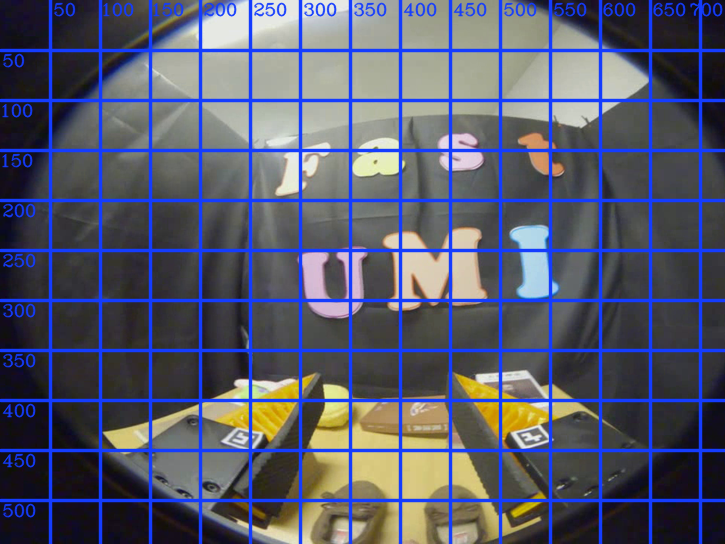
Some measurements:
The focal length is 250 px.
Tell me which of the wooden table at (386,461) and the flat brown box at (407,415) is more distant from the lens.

flat brown box

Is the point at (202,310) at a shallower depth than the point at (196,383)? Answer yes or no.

no

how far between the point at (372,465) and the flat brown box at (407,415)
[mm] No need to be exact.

183

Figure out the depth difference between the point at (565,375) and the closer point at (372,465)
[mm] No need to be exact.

268

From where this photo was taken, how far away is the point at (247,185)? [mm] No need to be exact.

1216

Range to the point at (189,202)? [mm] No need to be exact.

824

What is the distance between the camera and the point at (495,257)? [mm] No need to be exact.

821

